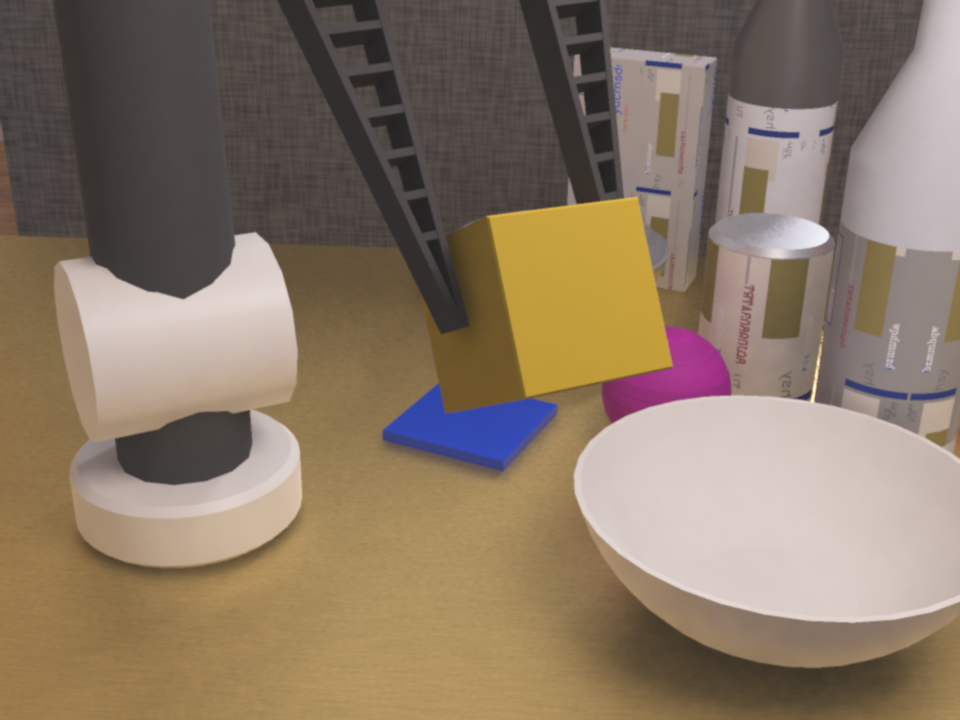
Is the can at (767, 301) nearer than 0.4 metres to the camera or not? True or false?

False.

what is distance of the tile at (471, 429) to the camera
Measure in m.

0.719 metres.

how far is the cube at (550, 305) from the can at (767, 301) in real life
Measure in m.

0.492 metres.

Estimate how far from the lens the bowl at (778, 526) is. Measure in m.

0.627 metres.

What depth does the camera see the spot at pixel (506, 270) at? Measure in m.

0.244 metres.

